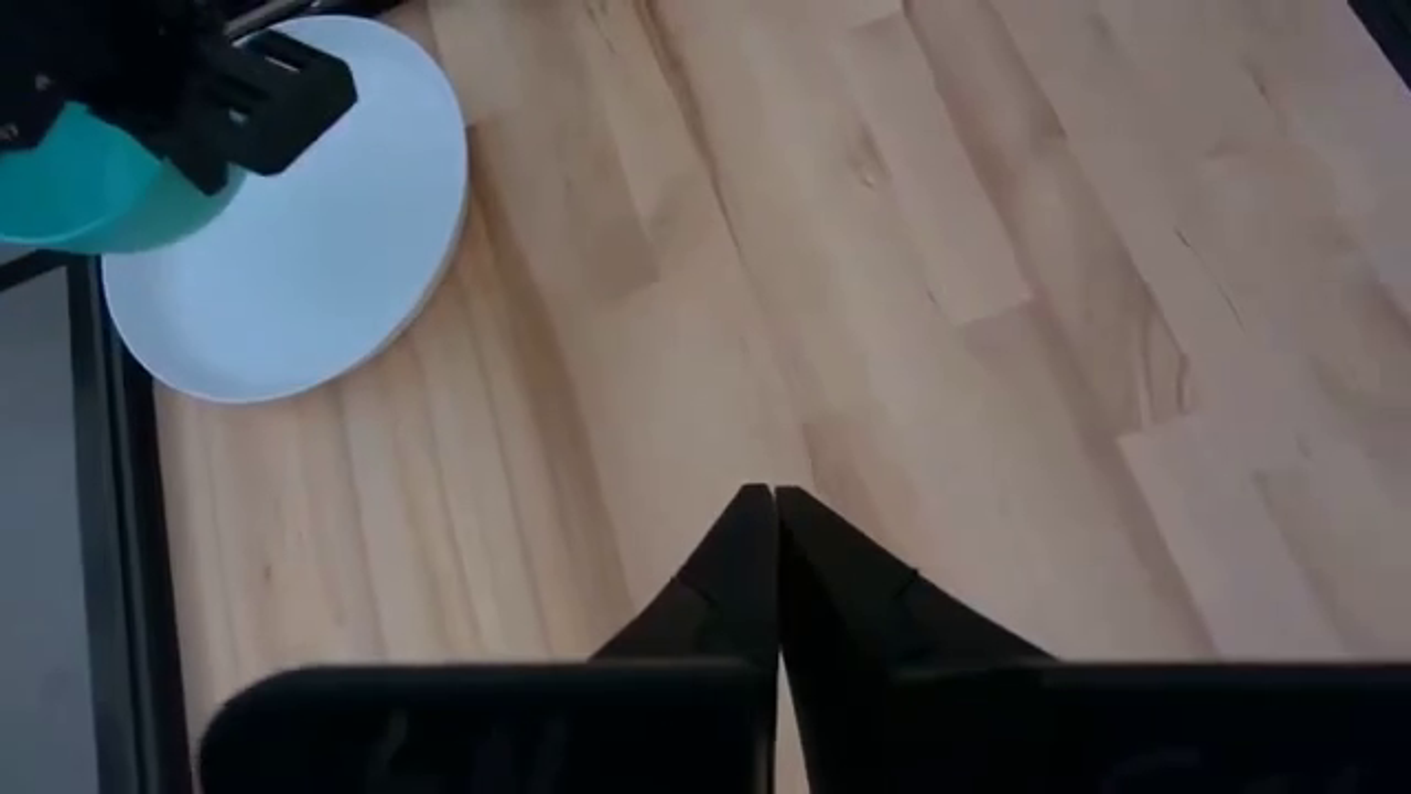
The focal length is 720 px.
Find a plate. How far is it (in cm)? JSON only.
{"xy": [256, 307], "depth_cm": 45.5}
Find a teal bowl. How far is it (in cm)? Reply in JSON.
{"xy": [95, 199], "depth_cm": 36.0}
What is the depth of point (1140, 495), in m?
0.335
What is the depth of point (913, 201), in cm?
38.8
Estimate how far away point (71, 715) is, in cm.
41.2
